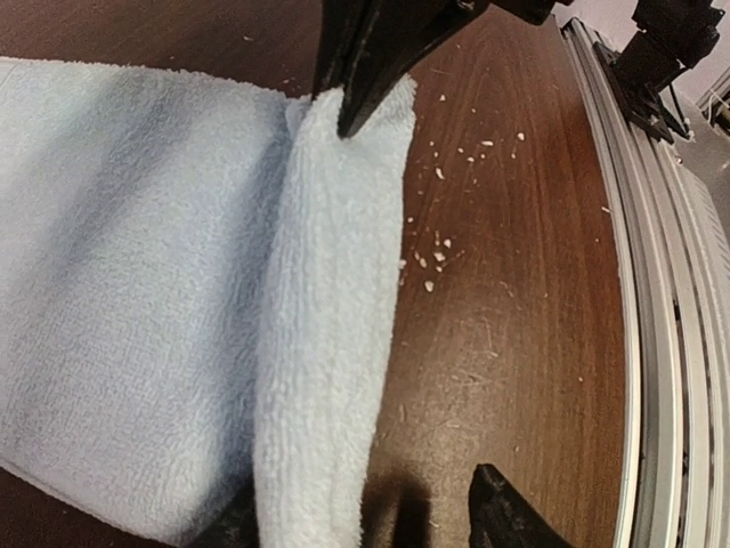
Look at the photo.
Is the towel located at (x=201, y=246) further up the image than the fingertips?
yes
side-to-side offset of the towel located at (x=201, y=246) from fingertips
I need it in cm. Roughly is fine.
6 left
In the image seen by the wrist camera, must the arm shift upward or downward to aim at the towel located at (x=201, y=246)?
up
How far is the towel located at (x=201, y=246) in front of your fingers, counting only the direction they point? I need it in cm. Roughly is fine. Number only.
5
